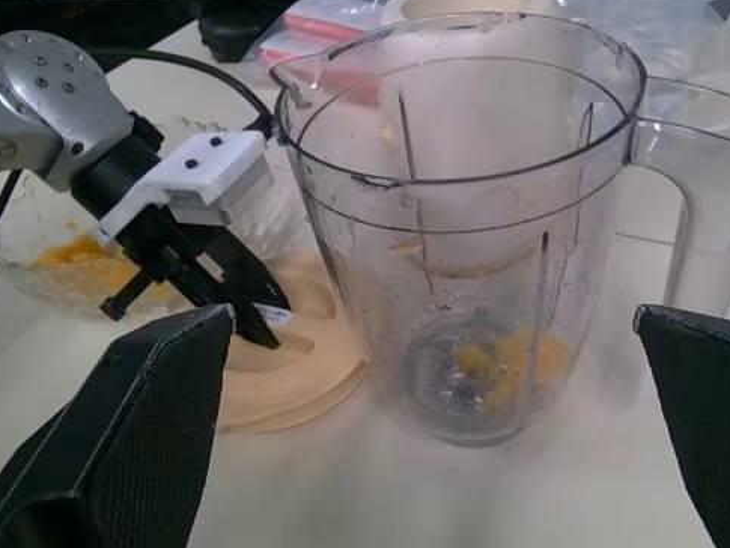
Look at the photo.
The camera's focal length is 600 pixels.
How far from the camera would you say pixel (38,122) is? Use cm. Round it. Approximately 28 cm.
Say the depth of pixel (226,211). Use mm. Maybe 271 mm.
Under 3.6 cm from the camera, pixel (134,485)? Nope.
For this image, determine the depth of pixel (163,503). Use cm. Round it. That's 7 cm.
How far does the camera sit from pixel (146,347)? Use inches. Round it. Pixel (146,347) sits about 3 in away.
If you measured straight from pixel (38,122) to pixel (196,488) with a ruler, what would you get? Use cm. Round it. roughly 25 cm
